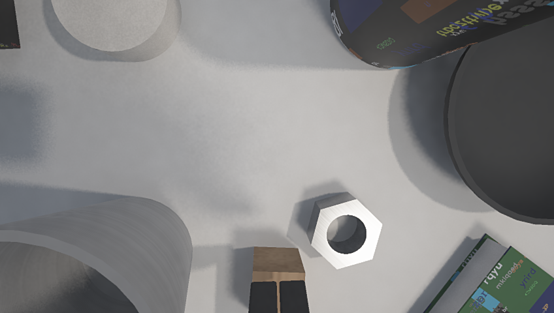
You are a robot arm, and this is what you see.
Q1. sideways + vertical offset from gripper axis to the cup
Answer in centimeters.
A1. 5.0 centimeters to the left and 3.8 centimeters up

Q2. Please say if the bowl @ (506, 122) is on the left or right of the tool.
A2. right

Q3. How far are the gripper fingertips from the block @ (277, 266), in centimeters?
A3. approx. 2.4 centimeters

